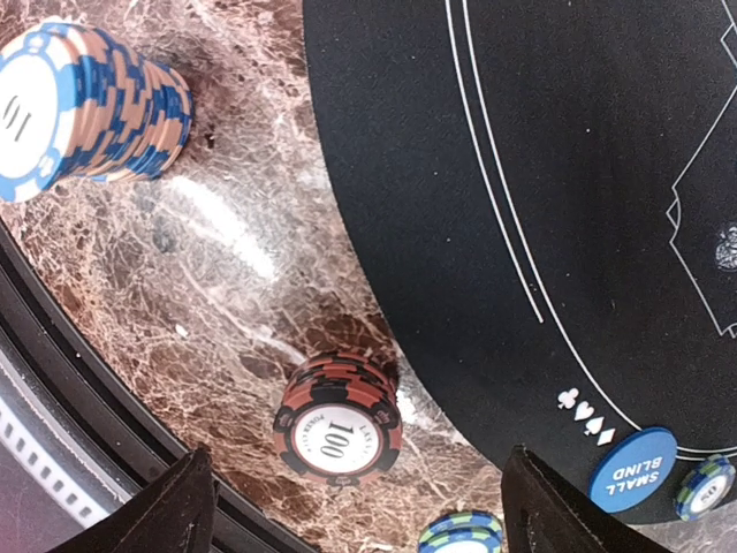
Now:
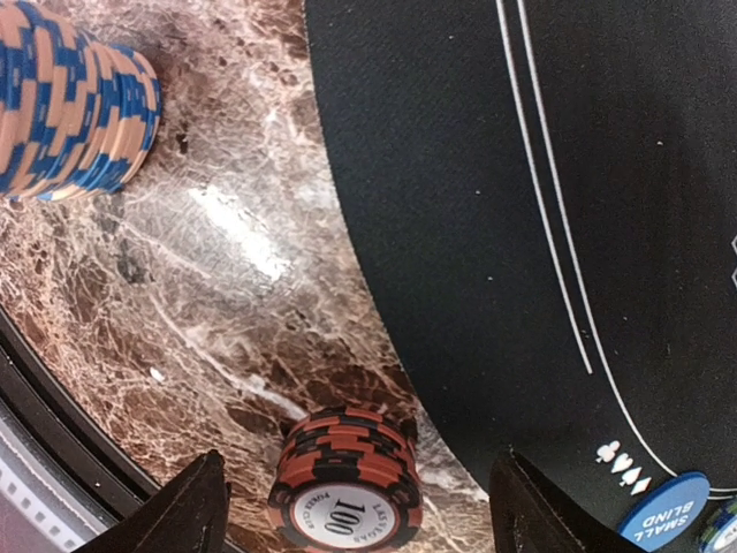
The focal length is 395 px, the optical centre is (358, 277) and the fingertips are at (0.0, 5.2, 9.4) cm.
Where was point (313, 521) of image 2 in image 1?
[311, 444]
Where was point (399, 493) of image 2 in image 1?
[380, 413]
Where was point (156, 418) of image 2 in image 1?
[177, 371]
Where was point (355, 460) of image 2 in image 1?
[344, 384]
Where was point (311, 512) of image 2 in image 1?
[309, 435]
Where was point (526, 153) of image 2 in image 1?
[473, 143]
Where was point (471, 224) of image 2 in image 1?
[431, 197]
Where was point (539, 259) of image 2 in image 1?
[488, 224]
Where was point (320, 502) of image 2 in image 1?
[316, 425]
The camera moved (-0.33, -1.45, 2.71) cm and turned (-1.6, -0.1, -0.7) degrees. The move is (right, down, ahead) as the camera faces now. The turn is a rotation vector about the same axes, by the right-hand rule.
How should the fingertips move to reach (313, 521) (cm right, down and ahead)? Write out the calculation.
In image 1: (311, 444)
Lens distortion: too large to triangulate
Depth by eye: about 8.7 cm
Right of the camera: about -1.1 cm
Down from the camera: about 6.2 cm
From the fingertips = (right, down, depth) - fingertips = (-1.1, 6.2, 8.7) - (0.0, 5.2, 9.4) = (-1.1, 1.0, -0.7) cm
Is that point where the fingertips would close? yes
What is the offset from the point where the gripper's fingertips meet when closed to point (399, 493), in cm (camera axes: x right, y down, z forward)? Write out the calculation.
In image 1: (380, 413)
Lens distortion: too large to triangulate
Depth by eye: about 8.2 cm
Right of the camera: about 1.0 cm
Down from the camera: about 5.0 cm
From the fingertips = (right, down, depth) - fingertips = (1.0, 5.0, 8.2) - (0.0, 5.2, 9.4) = (1.0, -0.2, -1.2) cm
Is that point where the fingertips would close? yes
